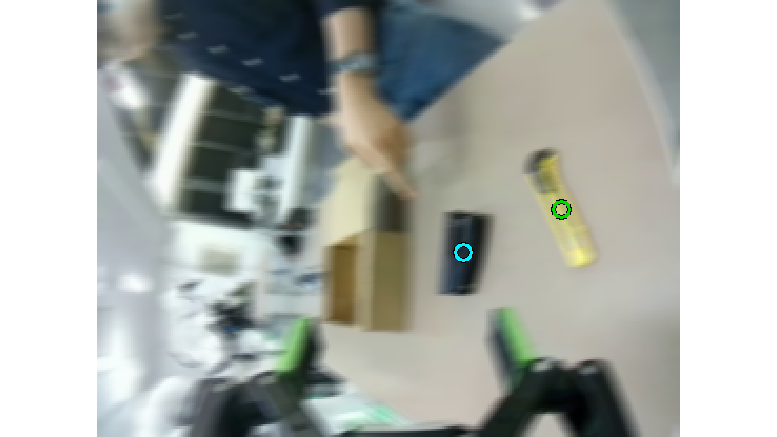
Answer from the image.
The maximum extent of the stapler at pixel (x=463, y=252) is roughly 10.9 centimeters.
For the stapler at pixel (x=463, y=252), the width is 5.2 centimeters.
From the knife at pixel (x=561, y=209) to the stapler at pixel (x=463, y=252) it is 14.4 centimeters.
